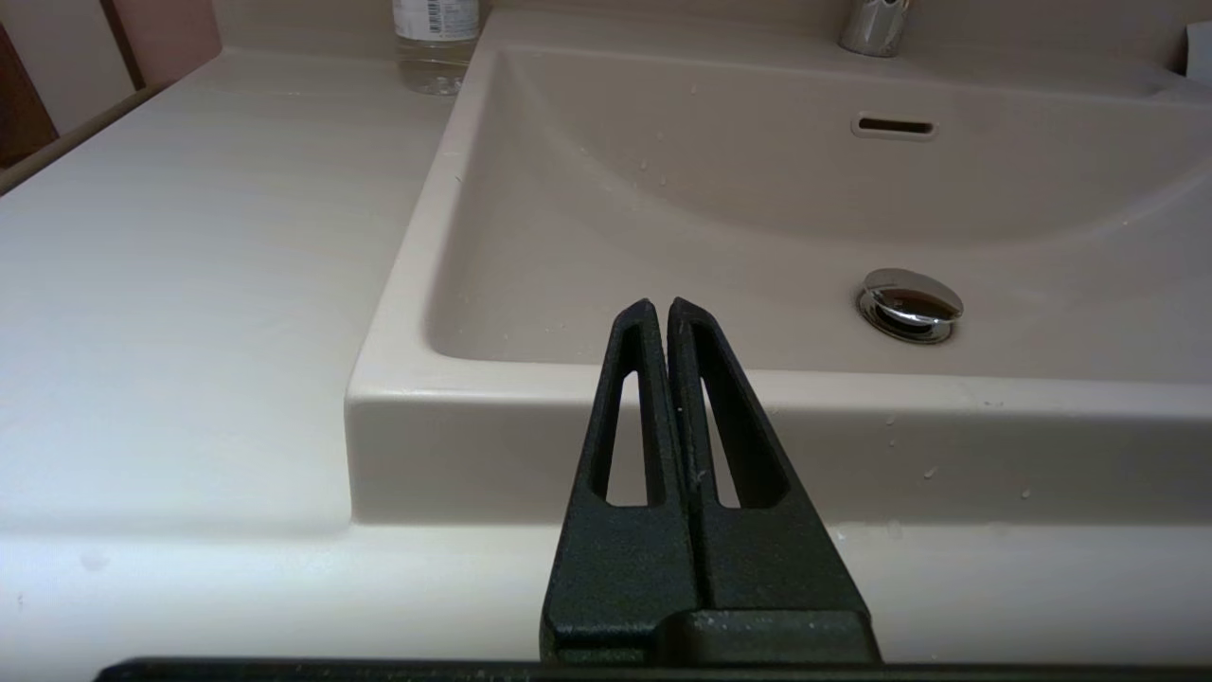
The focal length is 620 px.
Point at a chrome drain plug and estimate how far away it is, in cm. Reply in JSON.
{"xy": [911, 306], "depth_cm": 42.8}
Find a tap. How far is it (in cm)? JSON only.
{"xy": [873, 29], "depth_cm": 49.6}
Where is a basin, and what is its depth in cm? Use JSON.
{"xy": [721, 167], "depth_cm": 47.8}
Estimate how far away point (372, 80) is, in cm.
49.7
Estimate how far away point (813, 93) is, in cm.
45.9
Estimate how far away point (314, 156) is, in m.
0.395
